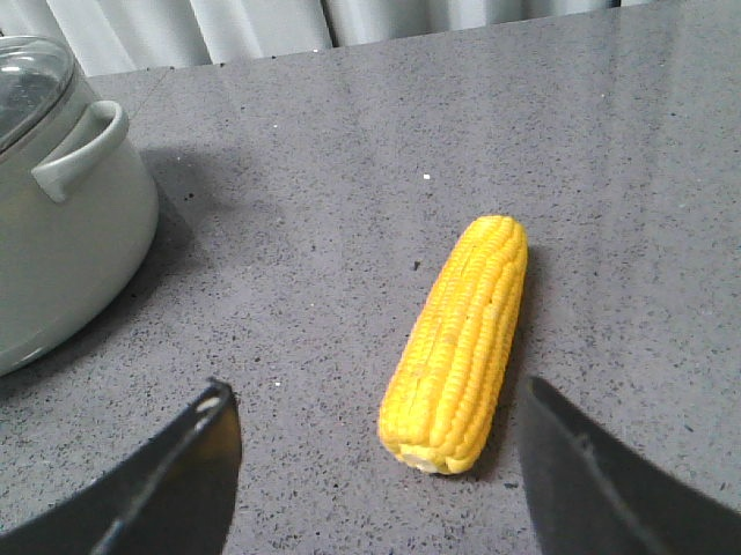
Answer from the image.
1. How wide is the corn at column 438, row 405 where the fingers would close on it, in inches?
Probably around 1.9 in.
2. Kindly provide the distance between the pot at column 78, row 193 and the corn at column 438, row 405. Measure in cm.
About 25.3 cm apart.
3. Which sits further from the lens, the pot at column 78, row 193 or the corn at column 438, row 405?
That's the pot.
